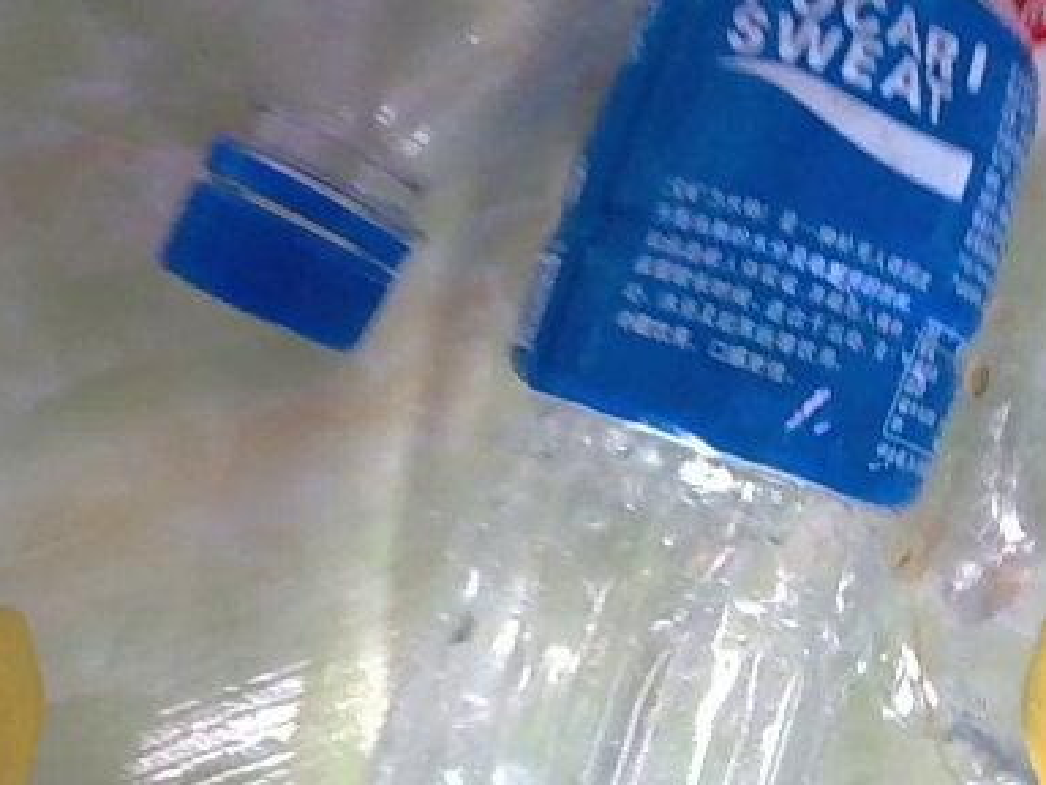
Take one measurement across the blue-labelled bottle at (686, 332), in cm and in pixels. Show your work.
True size ~ 6.0 cm
Opposite edges: (531, 280), (941, 419)
Apparent size = sqrt((941 - 531)**2 + (419 - 280)**2) = 433 px
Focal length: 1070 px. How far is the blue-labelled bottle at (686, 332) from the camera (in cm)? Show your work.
Depth = focal length * true size / apparent size = 1070 * 6.0 / 433 = 14.8 cm
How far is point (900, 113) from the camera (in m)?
0.14
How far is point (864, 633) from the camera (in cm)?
20.2
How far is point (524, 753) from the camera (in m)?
0.19
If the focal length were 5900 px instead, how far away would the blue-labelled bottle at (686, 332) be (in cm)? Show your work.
Depth = focal length * true size / apparent size = 5900 * 6.0 / 433 = 81.8 cm
